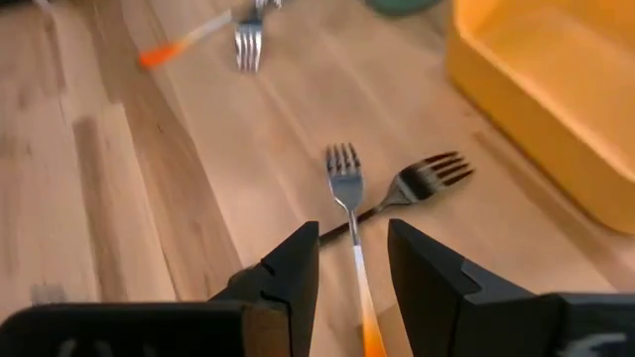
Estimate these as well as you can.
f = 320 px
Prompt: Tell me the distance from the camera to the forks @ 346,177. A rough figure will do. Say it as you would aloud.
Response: twenty-one centimetres

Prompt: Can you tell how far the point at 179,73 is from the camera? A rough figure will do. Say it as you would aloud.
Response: twenty-eight centimetres

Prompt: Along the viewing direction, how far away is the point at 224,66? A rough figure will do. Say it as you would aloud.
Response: twenty-eight centimetres

